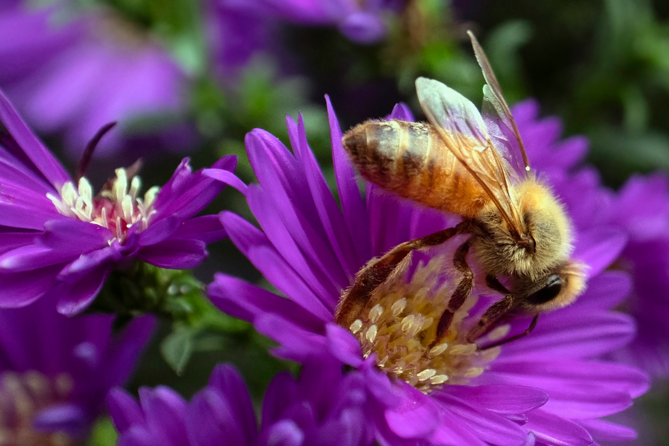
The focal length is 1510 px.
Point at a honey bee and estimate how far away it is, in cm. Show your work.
Pixel: (473, 194)
Opposite edges: (418, 81), (537, 317)
Apparent size = sqrt((537 - 418)^2 + (317 - 81)^2) = 264 px
Physical size: about 1.3 cm
Depth = focal length * physical size / apparent size = 1510 * 1.3 / 264 = 7.4 cm
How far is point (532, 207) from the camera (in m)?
0.07
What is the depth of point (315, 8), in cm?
8.6
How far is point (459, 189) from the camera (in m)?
0.07
